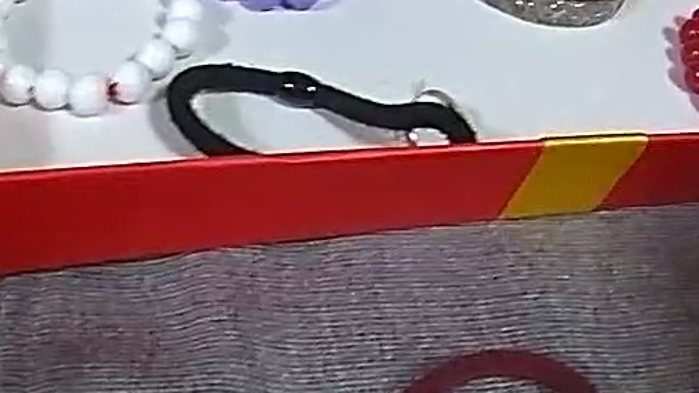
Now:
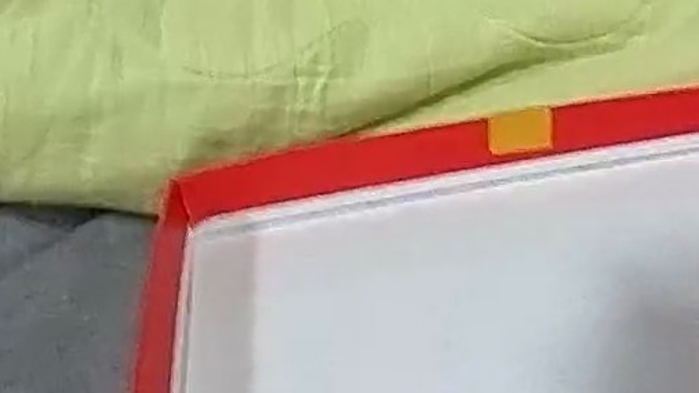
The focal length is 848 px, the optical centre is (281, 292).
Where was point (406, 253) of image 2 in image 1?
out of view
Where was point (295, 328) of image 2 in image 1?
out of view
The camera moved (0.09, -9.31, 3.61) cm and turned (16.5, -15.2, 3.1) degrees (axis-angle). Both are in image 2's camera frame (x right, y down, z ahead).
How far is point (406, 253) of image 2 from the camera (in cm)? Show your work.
Match in image 1: out of view, so can't triangulate
Depth ≈ 30.2 cm
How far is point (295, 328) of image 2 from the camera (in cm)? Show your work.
Match in image 1: out of view, so can't triangulate
Depth ≈ 28.4 cm
